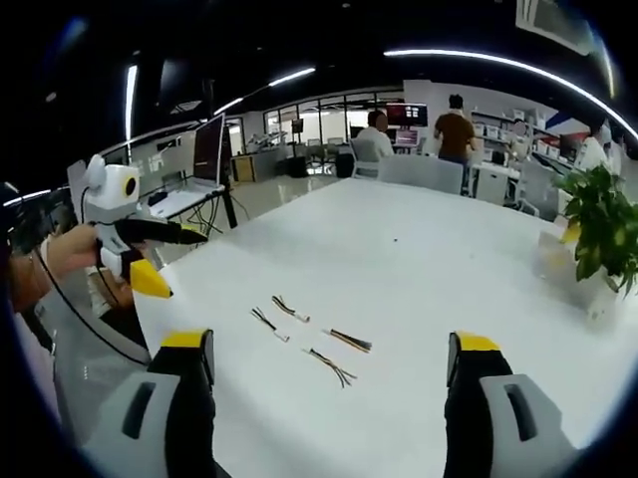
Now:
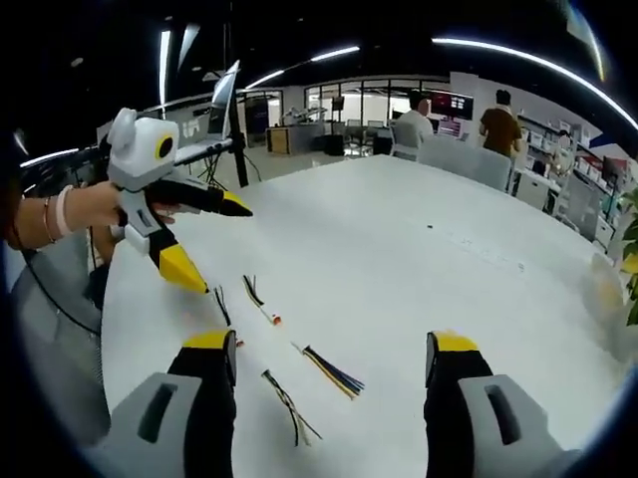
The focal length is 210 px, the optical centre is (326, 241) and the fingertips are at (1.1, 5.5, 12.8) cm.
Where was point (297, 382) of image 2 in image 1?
[332, 351]
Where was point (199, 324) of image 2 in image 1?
[251, 335]
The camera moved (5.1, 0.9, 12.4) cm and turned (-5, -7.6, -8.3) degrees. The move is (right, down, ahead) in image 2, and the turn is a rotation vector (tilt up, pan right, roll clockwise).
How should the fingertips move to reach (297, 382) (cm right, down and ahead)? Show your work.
Same point in image 1: (332, 351)
Lens distortion: too large to triangulate
Depth by eye ≈ 15.5 cm
Right of the camera ≈ -2.6 cm
Down from the camera ≈ 12.6 cm
Offset = (right, down, depth) - fingertips = (-2.6, 12.6, 15.5) - (1.1, 5.5, 12.8) = (-3.7, 7.1, 2.7) cm
Between the fingers? no
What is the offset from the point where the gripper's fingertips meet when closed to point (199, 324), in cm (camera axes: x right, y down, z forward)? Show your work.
Same point in image 1: (251, 335)
Lens distortion: too large to triangulate
Depth by eye ≈ 20.1 cm
Right of the camera ≈ -15.0 cm
Down from the camera ≈ 9.7 cm
Offset = (right, down, depth) - fingertips = (-15.0, 9.7, 20.1) - (1.1, 5.5, 12.8) = (-16.1, 4.2, 7.3) cm
Between the fingers? no
